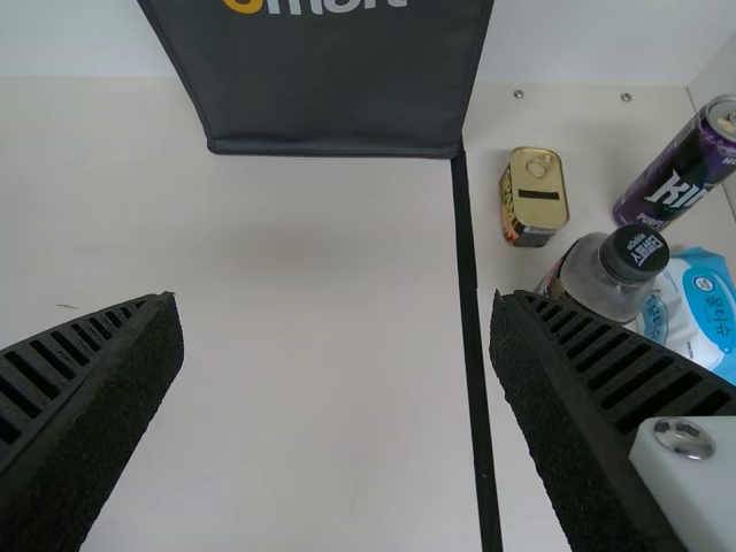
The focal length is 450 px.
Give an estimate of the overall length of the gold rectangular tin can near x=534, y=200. 10.8 centimeters.
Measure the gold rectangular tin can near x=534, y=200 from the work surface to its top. 4.6 centimeters.
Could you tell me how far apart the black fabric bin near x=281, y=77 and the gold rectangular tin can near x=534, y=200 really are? 28.6 centimeters.
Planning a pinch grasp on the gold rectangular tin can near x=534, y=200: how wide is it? 6.4 centimeters.
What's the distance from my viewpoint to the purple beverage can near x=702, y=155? 39.0 centimeters.
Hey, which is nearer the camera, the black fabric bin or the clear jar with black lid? The clear jar with black lid.
